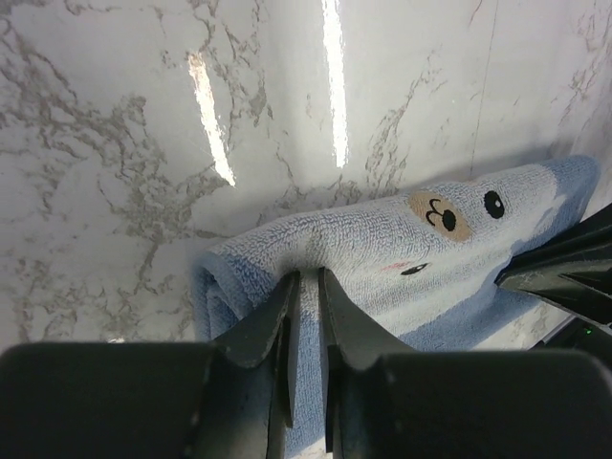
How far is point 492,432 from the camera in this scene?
0.030 meters

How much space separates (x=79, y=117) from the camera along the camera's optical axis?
3.61 inches

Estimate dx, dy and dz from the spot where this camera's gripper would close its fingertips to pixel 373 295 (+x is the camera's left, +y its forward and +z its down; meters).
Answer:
(-0.030, 0.022, 0.011)

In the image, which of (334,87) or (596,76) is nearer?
(334,87)

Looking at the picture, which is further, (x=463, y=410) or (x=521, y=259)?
(x=521, y=259)

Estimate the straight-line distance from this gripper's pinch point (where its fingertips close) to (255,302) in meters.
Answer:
0.033

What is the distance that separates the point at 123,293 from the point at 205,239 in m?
0.031

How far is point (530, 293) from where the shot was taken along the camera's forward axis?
0.807ft

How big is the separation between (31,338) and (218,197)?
69mm

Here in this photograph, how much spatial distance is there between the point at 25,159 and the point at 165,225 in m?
0.040

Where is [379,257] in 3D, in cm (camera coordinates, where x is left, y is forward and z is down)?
(-2.7, 14.9, 1.1)

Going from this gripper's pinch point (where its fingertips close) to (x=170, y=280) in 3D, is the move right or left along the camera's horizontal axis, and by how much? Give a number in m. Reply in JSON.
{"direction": "left", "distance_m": 0.046}

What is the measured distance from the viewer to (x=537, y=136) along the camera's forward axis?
217 mm

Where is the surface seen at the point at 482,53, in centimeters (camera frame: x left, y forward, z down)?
(-7.3, 15.9, -7.6)

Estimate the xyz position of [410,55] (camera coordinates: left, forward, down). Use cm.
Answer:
(-3.7, 13.9, -6.5)

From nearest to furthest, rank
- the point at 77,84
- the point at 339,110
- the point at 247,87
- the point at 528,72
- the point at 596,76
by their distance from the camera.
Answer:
1. the point at 77,84
2. the point at 247,87
3. the point at 339,110
4. the point at 528,72
5. the point at 596,76

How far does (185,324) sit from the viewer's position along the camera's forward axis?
0.140 m

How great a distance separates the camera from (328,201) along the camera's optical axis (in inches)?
5.91

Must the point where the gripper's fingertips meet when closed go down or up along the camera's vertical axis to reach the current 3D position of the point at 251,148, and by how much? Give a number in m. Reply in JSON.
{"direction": "up", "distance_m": 0.045}

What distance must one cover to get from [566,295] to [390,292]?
0.149m

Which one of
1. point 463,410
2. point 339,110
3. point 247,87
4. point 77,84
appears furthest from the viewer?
point 339,110

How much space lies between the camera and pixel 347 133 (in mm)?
140

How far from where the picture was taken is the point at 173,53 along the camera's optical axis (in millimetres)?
96

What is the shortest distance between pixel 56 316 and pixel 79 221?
3.2cm

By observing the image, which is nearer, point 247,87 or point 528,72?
point 247,87

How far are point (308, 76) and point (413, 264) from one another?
0.090 metres

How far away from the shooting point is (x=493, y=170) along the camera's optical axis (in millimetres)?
208
